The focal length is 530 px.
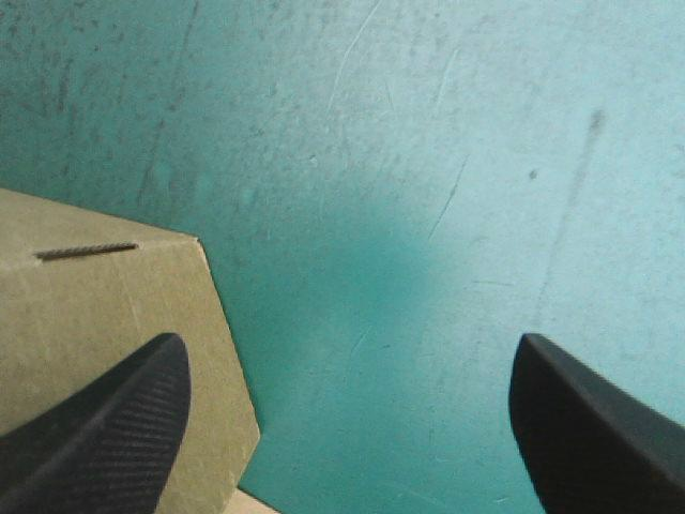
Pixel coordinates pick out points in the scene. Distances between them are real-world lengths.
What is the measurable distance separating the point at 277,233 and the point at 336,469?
0.120 metres

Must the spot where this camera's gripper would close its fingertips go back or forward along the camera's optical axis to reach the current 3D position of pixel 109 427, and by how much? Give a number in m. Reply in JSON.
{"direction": "back", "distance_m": 0.037}

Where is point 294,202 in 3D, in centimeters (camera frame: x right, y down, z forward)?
(-2.3, -1.4, 25.4)

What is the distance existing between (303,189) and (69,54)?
12.9 cm

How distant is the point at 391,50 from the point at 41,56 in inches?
6.58

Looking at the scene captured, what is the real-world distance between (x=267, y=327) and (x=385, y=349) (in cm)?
5.9

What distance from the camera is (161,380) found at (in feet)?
0.344

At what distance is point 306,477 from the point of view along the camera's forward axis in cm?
26.3

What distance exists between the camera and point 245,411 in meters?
0.248

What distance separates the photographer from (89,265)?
0.506ft

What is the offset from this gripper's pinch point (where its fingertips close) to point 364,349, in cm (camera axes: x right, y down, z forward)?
(1.0, 2.5, 13.5)

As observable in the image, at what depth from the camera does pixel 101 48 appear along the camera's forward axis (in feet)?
0.834

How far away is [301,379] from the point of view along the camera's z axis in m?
0.260

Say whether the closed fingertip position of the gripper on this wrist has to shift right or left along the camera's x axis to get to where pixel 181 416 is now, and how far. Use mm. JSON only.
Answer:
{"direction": "left", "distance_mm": 37}

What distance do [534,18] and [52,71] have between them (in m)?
0.228

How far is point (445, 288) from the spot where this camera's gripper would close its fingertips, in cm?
14.0

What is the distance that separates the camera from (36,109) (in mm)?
257

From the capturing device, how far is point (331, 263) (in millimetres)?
256

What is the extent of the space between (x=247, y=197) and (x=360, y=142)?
0.060 meters

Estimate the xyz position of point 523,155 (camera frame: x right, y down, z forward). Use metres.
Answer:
(0.085, -0.036, 0.248)

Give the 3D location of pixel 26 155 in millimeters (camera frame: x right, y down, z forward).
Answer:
(-153, -37, 259)

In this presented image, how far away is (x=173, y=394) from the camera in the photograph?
4.43 inches
